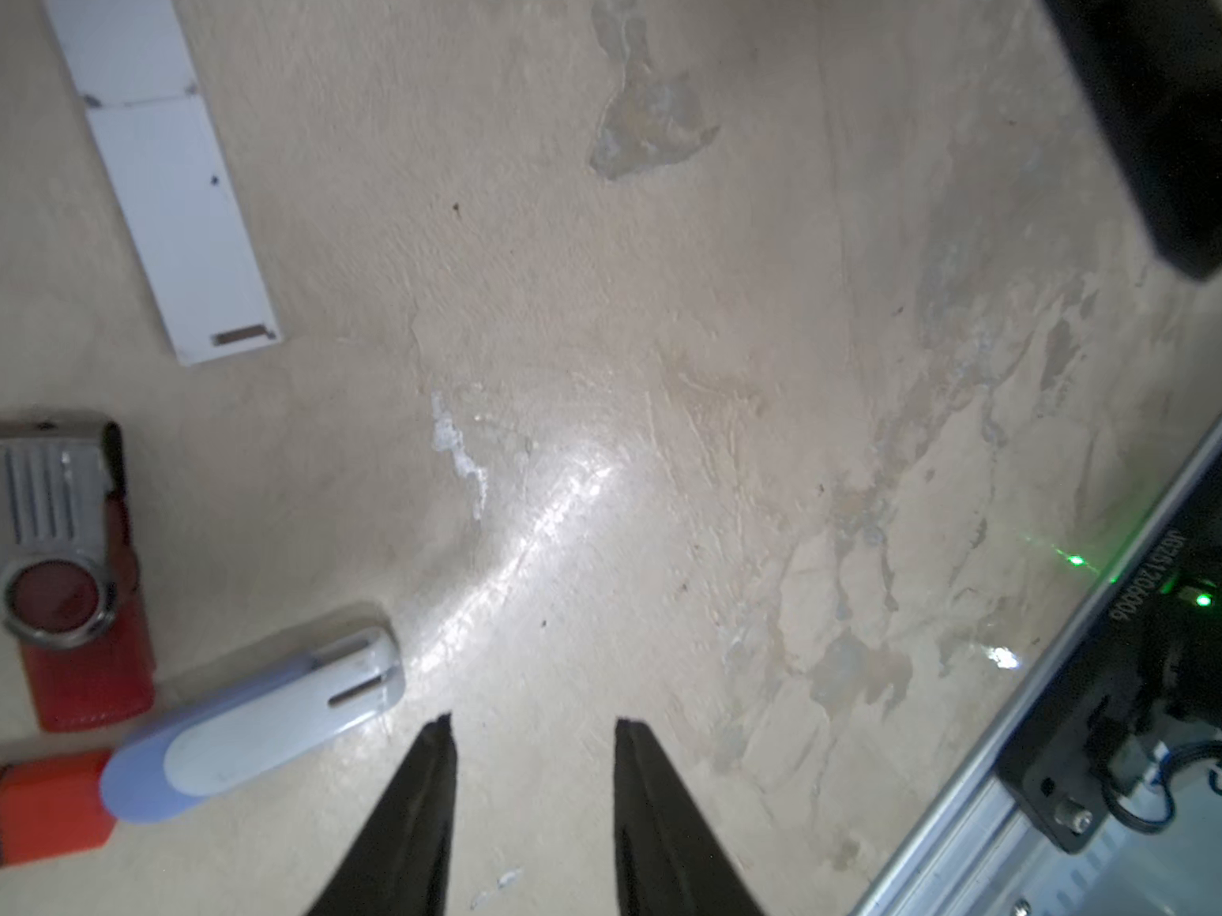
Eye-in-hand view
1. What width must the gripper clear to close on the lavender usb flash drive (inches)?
About 0.7 inches.
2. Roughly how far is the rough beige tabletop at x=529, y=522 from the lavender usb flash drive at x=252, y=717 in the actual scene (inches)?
Roughly 2.7 inches in a straight line.
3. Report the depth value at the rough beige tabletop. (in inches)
Around 5.1 inches.
